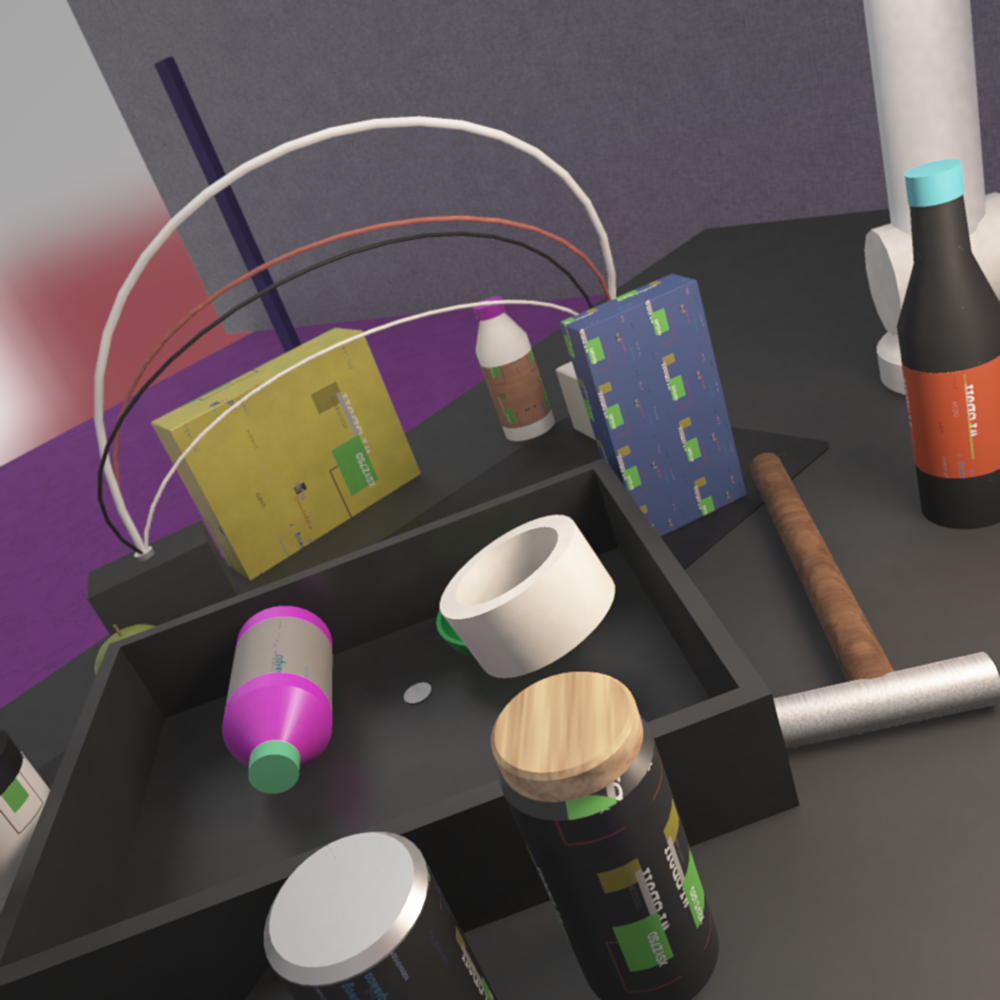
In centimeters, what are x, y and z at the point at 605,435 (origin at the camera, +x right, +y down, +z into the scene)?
(7.8, -4.8, 68.5)

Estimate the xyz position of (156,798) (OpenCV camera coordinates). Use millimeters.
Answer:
(-236, 205, 634)

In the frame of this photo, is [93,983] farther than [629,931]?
Yes

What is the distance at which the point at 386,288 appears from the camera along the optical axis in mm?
4547

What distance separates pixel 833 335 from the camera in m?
0.95

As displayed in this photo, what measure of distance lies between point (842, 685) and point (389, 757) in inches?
11.06

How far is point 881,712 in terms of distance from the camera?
0.47m

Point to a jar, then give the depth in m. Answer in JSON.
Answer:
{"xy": [606, 837], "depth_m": 0.343}

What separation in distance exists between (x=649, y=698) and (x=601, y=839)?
0.23 meters

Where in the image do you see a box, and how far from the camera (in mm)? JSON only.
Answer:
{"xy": [657, 400], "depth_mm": 677}

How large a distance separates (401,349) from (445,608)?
358.4 cm

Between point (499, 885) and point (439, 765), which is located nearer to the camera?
point (499, 885)

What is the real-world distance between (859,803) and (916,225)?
330 mm

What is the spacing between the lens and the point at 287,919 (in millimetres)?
346

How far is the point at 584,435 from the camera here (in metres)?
0.93

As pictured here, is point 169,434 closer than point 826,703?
No

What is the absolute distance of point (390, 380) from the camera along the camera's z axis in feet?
12.20

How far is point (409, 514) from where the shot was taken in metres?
0.91

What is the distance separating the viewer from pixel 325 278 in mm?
4776
